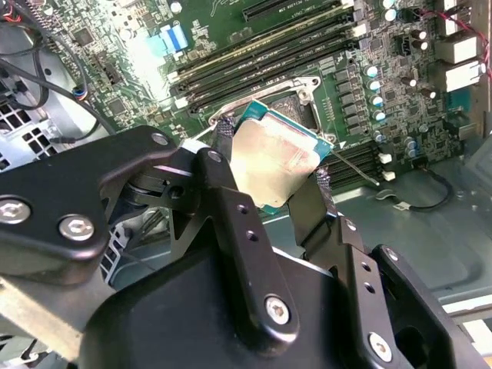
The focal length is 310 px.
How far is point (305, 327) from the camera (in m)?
0.070
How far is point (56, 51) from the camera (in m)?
0.247
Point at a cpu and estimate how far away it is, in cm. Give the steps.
Location: (277, 166)
Endpoints: (233, 137), (305, 181)
Apparent span = √((305 - 233)² + (181 - 137)²) = 84 px
Actual span ≈ 4.2 cm
Depth = focal length × actual span / apparent span = 310 × 4.2 / 84 = 15.5 cm
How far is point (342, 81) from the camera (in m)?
0.254
